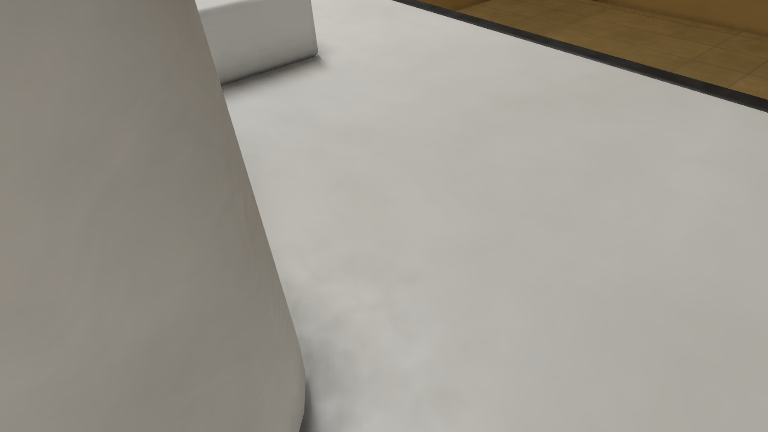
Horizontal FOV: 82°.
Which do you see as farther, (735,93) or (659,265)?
(735,93)

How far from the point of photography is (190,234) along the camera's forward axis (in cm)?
12.2

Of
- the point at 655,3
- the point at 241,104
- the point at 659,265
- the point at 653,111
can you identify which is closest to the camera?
the point at 659,265

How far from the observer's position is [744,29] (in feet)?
9.739

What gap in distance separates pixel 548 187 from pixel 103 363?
36.9 cm

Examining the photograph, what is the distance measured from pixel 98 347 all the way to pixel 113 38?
70mm

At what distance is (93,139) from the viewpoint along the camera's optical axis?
9.0cm

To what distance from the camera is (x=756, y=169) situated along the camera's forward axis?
1.328 feet

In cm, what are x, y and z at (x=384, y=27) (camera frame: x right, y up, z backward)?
(0.1, 32.5, -76.2)

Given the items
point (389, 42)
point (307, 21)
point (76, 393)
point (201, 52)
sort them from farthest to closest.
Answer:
point (389, 42) → point (307, 21) → point (201, 52) → point (76, 393)

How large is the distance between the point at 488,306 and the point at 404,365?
73 mm

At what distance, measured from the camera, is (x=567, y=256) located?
33.4 centimetres

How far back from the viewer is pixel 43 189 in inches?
3.32

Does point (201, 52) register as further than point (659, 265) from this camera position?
No

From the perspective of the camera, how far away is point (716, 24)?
3.078 m

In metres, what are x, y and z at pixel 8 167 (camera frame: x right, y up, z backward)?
(-0.067, 0.009, -0.078)

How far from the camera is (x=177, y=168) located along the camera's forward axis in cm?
11.3

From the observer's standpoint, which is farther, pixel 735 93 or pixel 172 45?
pixel 735 93

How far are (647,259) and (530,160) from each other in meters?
0.146

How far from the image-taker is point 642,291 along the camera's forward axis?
0.306m

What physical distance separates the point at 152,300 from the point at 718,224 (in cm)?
40.5

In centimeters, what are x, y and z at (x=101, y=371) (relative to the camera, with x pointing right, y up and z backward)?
(-6.9, -3.8, -10.8)

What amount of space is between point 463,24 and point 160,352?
0.755 metres
